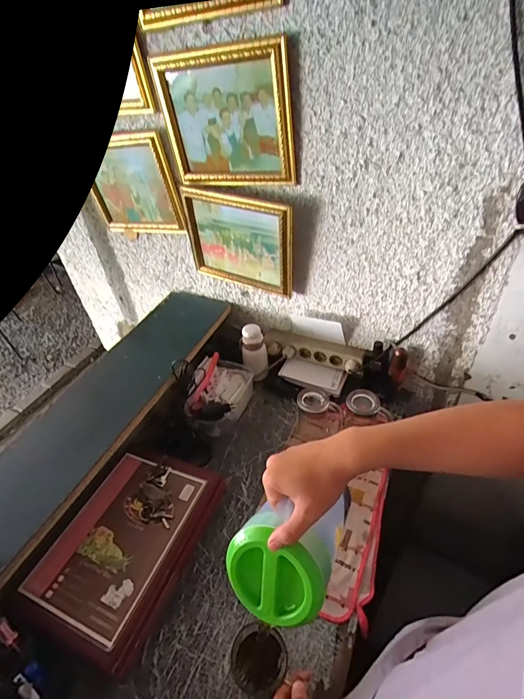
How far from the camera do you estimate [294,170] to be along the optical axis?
77.5 centimetres

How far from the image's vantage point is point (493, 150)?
617 millimetres

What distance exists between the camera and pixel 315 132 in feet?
2.37

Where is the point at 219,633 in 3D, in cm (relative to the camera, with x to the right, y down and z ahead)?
(-7.1, 47.6, 61.6)

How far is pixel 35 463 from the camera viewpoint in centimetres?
66.8

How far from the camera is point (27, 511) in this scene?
624mm

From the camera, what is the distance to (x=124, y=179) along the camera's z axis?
97.8cm

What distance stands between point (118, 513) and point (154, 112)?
2.867ft

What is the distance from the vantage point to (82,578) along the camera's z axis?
0.64m

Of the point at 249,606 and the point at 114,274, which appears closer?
the point at 249,606

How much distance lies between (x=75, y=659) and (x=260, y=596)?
0.37 m

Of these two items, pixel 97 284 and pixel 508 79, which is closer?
pixel 508 79

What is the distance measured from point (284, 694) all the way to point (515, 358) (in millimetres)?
764

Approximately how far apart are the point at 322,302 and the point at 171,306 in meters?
0.45

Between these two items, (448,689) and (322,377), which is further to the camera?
(322,377)

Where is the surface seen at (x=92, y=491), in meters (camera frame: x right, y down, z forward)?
(-0.320, 0.268, 0.693)

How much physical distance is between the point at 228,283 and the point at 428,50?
656mm

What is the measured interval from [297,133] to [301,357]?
547mm

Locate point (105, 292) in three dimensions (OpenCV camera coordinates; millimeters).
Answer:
(-547, -199, 1283)

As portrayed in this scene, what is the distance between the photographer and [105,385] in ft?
2.64

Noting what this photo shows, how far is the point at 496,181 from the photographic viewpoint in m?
0.64

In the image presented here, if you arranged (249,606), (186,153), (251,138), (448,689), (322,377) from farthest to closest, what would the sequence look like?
(322,377), (186,153), (251,138), (249,606), (448,689)

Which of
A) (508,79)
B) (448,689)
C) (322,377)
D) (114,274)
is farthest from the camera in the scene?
(114,274)
